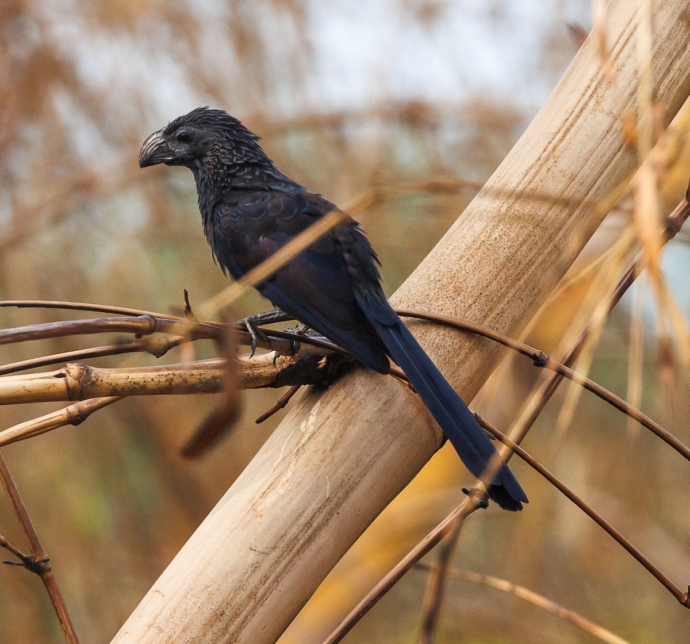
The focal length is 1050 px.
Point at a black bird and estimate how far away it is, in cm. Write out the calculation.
Pixel: (313, 273)
Edges: (172, 121), (525, 499)
Apparent size = sqrt((525 - 172)^2 + (499 - 121)^2) = 517 px
True size: about 31.0 cm
Distance = focal length * true size / apparent size = 1050 * 31.0 / 517 = 63.0 cm
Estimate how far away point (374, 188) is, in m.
0.363
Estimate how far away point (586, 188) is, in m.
0.456
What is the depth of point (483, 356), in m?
0.462
